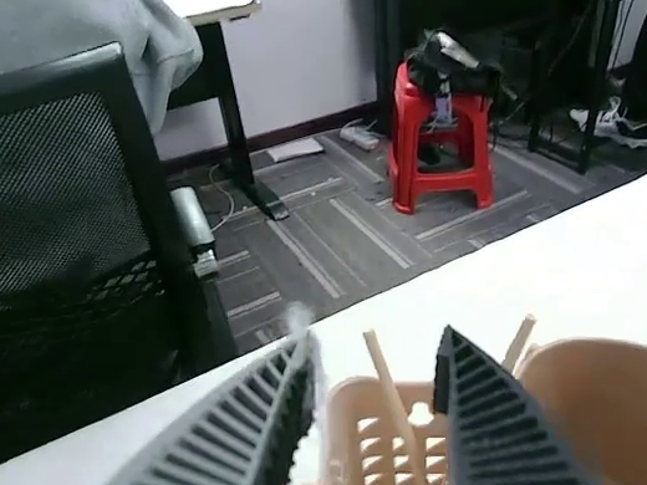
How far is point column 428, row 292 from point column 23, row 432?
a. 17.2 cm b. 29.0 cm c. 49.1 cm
c
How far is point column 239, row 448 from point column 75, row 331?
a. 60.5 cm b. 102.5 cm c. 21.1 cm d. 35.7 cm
a
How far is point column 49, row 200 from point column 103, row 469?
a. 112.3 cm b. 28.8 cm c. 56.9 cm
b
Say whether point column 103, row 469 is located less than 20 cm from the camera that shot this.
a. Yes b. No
b
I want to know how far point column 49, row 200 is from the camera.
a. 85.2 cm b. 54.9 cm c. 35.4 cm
b
